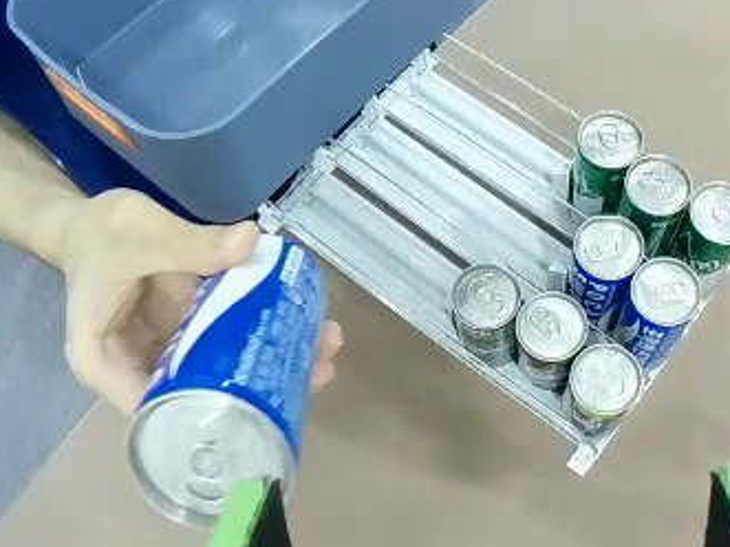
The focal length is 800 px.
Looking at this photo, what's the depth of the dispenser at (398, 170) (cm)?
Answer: 75.4 centimetres
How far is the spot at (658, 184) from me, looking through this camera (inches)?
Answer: 22.0 inches
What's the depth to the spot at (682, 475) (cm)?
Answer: 61.5 centimetres
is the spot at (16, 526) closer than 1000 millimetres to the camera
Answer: Yes
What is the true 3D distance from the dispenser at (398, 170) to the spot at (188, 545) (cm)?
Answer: 39.7 centimetres
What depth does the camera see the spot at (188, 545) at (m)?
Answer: 0.668 metres
